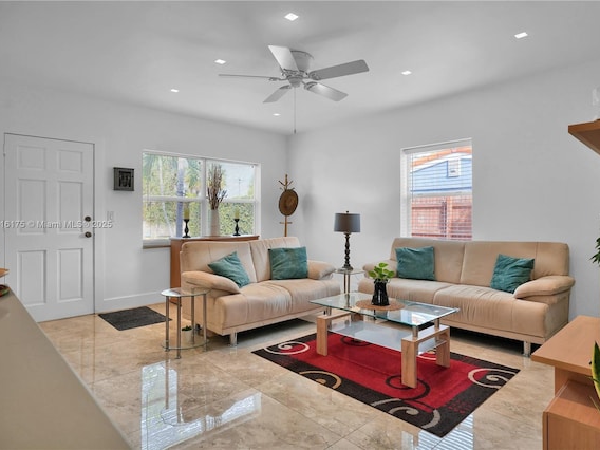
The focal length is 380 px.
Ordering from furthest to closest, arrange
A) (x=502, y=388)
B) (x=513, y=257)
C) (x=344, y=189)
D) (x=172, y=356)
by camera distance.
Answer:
(x=344, y=189), (x=513, y=257), (x=172, y=356), (x=502, y=388)

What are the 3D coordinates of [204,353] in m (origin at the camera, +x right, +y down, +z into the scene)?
(-0.83, 1.12, 3.39)

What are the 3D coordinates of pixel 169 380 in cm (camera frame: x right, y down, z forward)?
(-95, 114, 284)

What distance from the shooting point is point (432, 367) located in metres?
3.01

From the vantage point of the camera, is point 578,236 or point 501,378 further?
point 578,236

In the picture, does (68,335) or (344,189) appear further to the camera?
(344,189)

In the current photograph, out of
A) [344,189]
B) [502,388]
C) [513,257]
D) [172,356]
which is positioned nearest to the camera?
[502,388]

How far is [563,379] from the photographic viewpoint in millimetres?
1604

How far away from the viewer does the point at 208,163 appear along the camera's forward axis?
5.98 metres

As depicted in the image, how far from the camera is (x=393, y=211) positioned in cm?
533

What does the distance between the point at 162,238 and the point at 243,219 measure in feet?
4.50

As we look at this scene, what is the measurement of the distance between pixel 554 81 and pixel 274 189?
4.29 metres

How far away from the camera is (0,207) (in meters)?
4.23

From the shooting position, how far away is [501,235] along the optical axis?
169 inches

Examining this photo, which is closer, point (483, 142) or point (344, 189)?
point (483, 142)

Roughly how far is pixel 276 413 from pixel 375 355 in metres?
1.23

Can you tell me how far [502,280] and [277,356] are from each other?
2.33 m

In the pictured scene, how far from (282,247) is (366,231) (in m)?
1.49

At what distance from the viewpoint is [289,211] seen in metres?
6.50

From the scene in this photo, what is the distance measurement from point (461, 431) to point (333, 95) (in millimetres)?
2937

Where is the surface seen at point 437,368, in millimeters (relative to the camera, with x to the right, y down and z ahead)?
(1088, 1128, 2983)

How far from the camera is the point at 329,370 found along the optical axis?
9.80 feet

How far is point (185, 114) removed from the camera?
5541 millimetres
